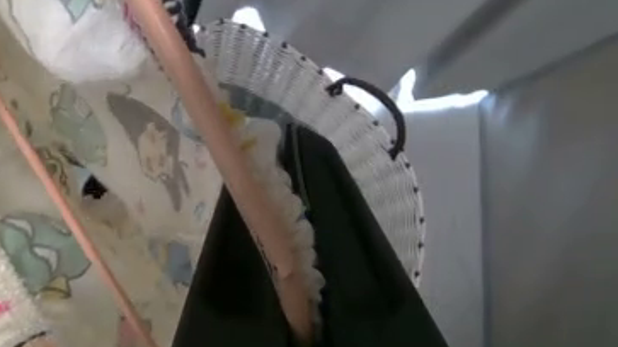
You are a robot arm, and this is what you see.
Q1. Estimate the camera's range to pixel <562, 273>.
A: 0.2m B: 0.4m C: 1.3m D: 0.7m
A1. C: 1.3m

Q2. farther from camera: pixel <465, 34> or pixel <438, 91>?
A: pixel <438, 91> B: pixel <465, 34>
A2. A: pixel <438, 91>

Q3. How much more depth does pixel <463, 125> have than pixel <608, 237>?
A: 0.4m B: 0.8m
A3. A: 0.4m

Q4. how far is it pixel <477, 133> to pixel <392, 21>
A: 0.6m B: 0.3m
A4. A: 0.6m

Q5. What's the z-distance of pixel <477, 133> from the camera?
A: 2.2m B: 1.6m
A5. B: 1.6m

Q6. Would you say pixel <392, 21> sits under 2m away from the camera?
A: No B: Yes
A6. B: Yes

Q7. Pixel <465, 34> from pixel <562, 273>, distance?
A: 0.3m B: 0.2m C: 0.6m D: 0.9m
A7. C: 0.6m

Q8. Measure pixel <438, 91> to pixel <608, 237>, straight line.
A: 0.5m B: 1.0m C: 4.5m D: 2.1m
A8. A: 0.5m

